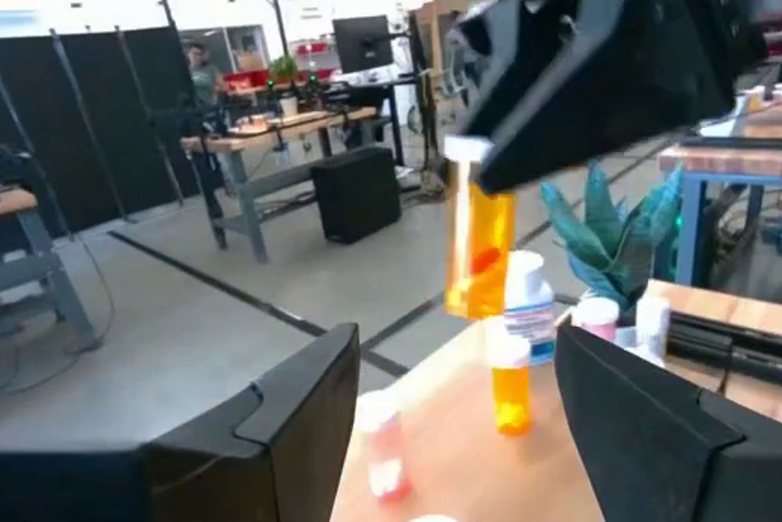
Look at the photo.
How much do I need to move up or down, in my own frame, to center the gripper on the yellow bottle at (484,214)? Answer: 0.6 inches up.
Please estimate how far the yellow bottle at (484,214) lies ahead of the gripper tips along its pointing axis. Answer: Roughly 2.4 inches.
What's the lateral misalignment of the yellow bottle at (484,214) relative to the jaws? Answer: 0.4 inches right.
How far from the tips of my gripper is the white cap at (597,310)? Answer: Roughly 9.8 inches.
